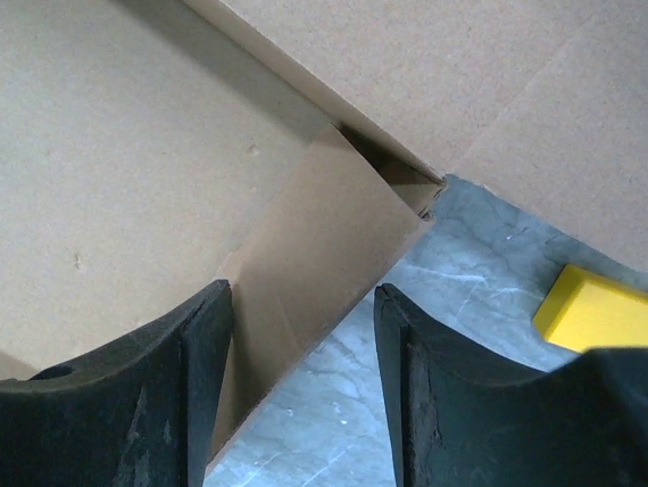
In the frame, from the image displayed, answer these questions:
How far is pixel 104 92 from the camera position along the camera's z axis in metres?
0.152

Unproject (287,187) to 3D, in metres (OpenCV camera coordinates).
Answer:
(-0.013, -0.020, 0.161)

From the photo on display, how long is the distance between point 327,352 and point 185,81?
0.394 ft

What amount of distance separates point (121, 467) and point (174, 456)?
1.03 inches

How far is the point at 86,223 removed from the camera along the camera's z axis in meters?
0.171

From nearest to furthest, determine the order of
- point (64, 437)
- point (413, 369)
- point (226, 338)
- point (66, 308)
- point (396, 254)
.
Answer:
point (64, 437), point (413, 369), point (396, 254), point (226, 338), point (66, 308)

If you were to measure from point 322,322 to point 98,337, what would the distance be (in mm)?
120

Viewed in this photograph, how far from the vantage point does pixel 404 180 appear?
133mm

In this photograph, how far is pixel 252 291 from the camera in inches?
5.96

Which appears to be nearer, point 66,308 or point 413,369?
point 413,369

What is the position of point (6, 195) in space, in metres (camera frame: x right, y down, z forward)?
(-0.122, -0.018, 0.168)

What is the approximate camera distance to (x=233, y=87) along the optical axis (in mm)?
150

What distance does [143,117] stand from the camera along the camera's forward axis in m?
0.154

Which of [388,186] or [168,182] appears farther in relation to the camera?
[168,182]

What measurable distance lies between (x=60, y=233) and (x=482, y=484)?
0.564 ft

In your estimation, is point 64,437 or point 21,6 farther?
point 21,6

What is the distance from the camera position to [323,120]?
0.504 ft

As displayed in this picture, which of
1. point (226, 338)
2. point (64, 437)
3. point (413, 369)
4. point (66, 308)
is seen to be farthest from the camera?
point (66, 308)

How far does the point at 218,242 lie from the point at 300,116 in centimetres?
5.8

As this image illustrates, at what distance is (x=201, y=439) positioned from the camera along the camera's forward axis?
4.50 inches

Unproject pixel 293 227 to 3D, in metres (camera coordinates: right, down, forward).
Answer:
(-0.010, -0.006, 0.148)

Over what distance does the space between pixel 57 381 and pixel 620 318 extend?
0.590 ft

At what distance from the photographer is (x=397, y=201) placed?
4.75 inches
